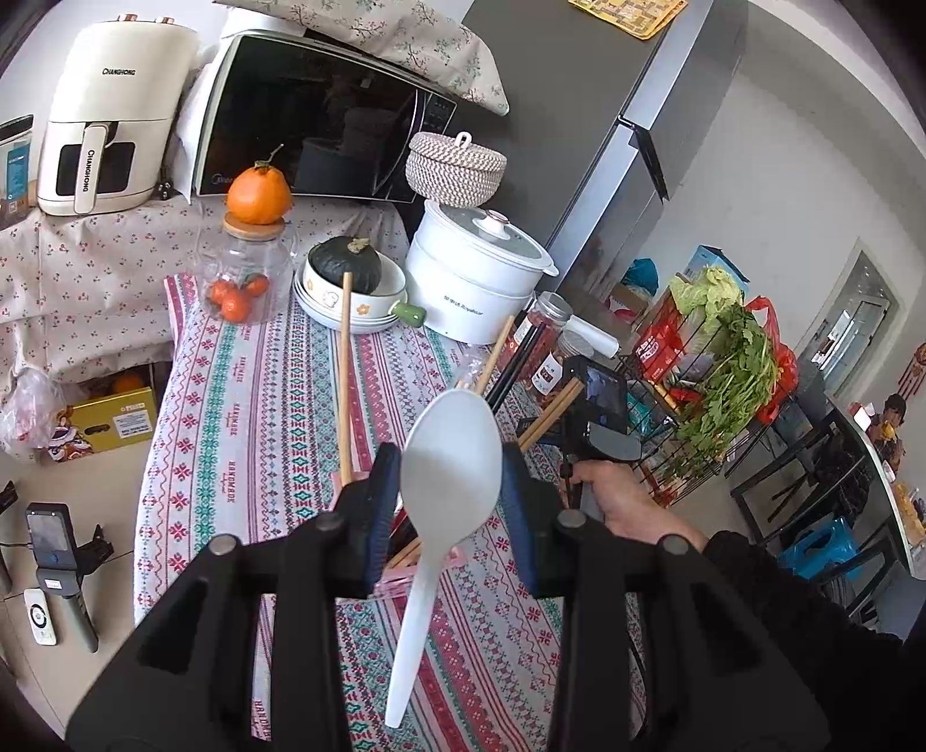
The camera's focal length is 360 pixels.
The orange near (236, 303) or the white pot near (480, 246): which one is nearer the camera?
orange

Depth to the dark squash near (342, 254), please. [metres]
0.444

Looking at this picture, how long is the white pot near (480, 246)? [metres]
0.204

